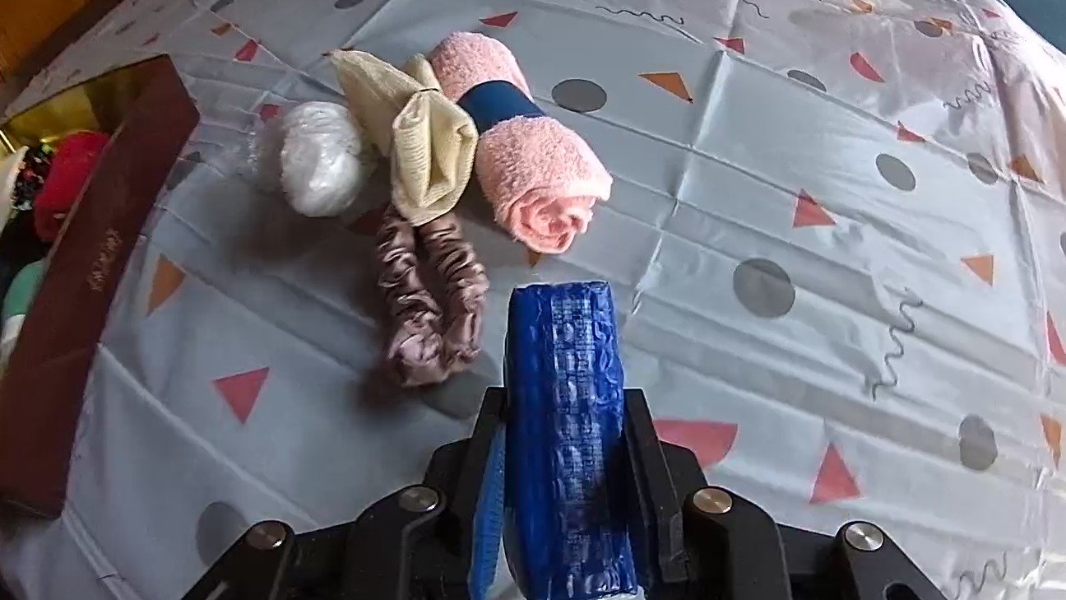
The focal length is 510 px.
the brown satin scrunchie located at column 434, row 343 distance from the blue Tempo tissue pack located at column 567, row 462 = 8.8 centimeters
distance camera to the brown satin scrunchie = 17.1 centimeters
the brown satin scrunchie span across = 4.0 centimeters
distance from the beige cloth located at column 407, row 117 to the pink towel located at column 539, row 176 = 5.6 centimeters
